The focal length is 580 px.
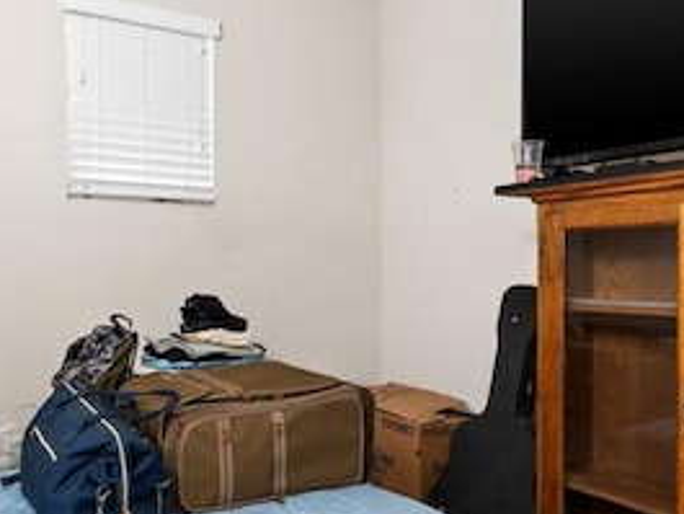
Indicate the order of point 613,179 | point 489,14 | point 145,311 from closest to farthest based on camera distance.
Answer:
point 613,179
point 145,311
point 489,14

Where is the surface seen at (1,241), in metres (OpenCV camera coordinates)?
(-1.31, -0.07, 1.95)

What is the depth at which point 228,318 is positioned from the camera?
2.39 meters

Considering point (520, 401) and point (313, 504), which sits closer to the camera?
point (313, 504)

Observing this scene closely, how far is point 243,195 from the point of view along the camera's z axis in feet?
8.93

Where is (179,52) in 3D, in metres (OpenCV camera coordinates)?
(-0.75, -0.91, 2.51)

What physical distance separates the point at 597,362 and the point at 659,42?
97 centimetres

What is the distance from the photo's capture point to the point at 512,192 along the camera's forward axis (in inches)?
82.4

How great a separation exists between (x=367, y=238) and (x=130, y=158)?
4.41 feet

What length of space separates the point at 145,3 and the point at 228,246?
112 cm

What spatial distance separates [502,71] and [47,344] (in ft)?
7.19

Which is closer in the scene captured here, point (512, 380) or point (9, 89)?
point (9, 89)

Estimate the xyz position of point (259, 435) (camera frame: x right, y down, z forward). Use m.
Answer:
(-0.21, 0.43, 1.39)

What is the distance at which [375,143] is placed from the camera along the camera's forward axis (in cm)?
324

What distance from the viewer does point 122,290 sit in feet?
7.51

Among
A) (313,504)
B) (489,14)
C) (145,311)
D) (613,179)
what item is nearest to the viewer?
(313,504)

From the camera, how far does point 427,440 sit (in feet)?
8.34

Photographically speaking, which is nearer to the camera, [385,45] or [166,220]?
[166,220]

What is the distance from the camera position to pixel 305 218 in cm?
295

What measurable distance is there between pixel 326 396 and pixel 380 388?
148 cm

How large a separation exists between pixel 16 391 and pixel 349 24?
241 cm

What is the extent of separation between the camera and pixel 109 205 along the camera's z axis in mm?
2266

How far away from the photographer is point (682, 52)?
208 centimetres
